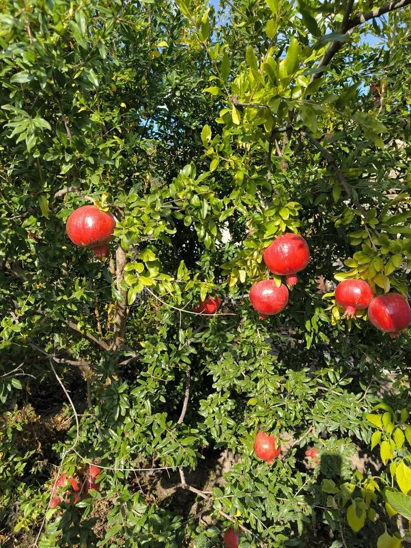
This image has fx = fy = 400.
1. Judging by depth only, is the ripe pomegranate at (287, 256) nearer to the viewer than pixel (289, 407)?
yes
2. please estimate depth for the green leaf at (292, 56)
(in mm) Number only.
661
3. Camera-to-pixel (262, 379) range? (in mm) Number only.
1203
